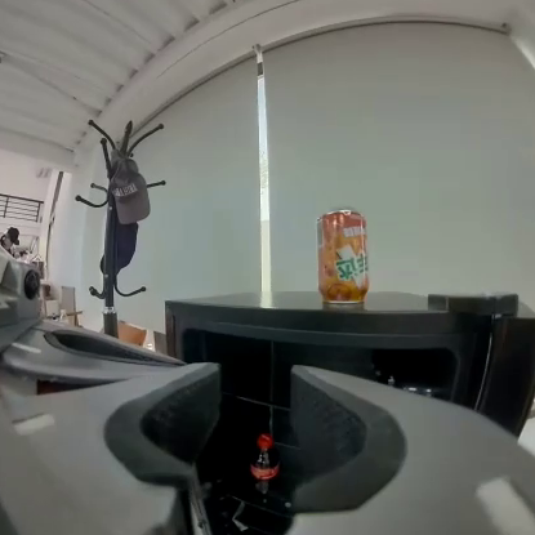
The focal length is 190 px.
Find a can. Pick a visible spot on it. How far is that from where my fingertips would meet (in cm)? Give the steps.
Where the fingertips would meet: at (243, 361), depth ≈ 10.7 cm
Can: at (340, 255), depth ≈ 21.1 cm
Ahead = object depth - fingertip depth = 21.1 - 10.7 = 10.4 cm
Right of the fingertips ≈ 10.4 cm
Down from the fingertips ≈ -6.9 cm
Distance = sqrt(ahead^2 + right^2 + down^2) = sqrt(10.4^2 + 10.4^2 + (-6.9)^2) = 16.2 cm
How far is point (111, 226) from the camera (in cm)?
60.0
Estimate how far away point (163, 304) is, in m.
1.118
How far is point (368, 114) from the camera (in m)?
0.616
